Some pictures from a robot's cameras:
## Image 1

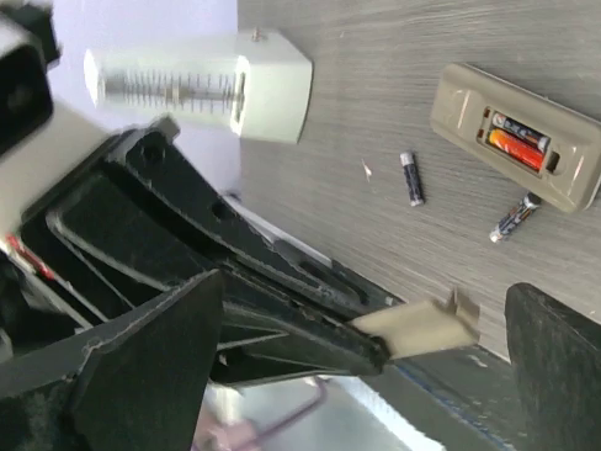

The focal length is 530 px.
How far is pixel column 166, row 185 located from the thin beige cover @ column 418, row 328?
It comes to 4.0 inches.
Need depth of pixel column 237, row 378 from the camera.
Roughly 8.8 inches from the viewpoint.
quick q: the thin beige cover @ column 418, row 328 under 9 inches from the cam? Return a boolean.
True
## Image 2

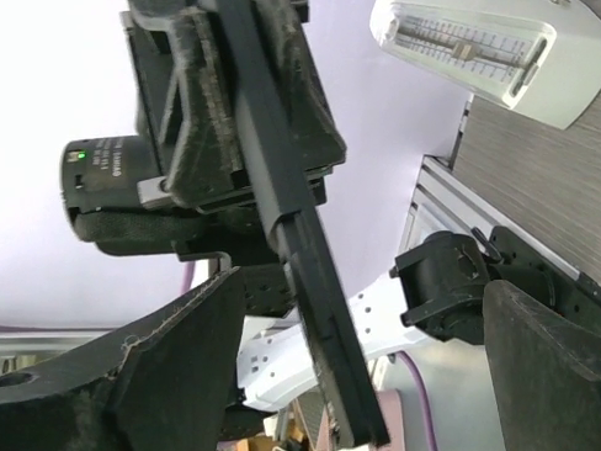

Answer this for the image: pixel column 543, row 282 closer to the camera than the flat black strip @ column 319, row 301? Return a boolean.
False
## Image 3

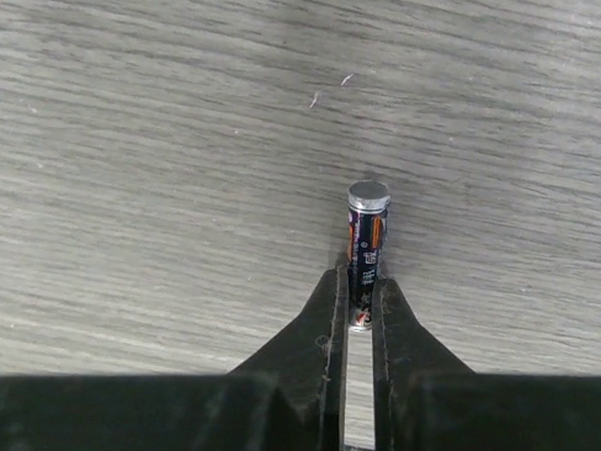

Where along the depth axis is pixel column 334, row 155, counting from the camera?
Roughly 5.4 inches.
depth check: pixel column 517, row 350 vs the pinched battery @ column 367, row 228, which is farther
Pixel column 517, row 350.
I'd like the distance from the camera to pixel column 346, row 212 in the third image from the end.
20.1 inches, roughly.
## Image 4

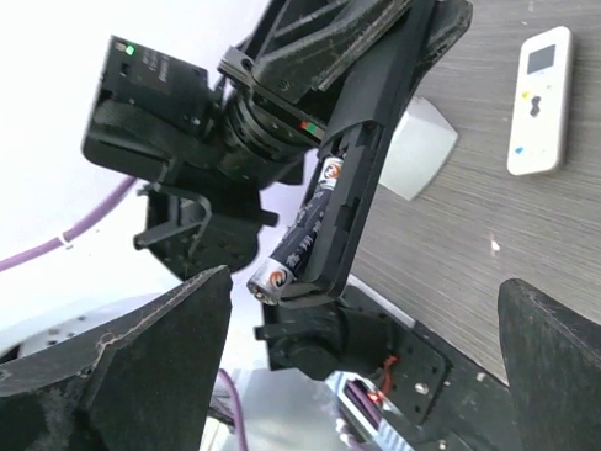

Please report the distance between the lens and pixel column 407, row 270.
Approximately 22.1 inches.
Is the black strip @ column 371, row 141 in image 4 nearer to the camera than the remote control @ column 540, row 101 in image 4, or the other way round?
The black strip is the nearer one.
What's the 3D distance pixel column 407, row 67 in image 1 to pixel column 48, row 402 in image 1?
I get 14.7 inches.
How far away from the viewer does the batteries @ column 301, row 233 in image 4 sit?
The batteries @ column 301, row 233 in image 4 sits about 6.5 inches away.
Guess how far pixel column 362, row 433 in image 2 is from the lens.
Roughly 4.3 inches from the viewpoint.
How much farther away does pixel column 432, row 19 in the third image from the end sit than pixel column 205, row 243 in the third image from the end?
It's 3.4 inches farther away.
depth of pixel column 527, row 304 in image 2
I'd say 4.4 inches.
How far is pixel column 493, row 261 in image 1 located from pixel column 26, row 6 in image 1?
About 11.2 inches apart.
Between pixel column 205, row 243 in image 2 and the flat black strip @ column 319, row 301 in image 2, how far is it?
The distance is about 8.5 inches.
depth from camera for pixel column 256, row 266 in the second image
12.6 inches.
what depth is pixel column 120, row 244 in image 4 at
Estimated at 14.5 inches.
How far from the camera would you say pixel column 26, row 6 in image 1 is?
7.1 inches.
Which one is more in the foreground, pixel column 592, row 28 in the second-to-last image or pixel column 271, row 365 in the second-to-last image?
Should be pixel column 271, row 365 in the second-to-last image.
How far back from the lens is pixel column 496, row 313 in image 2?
Estimated at 5.0 inches.
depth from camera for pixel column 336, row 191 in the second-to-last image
I'd say 5.5 inches.
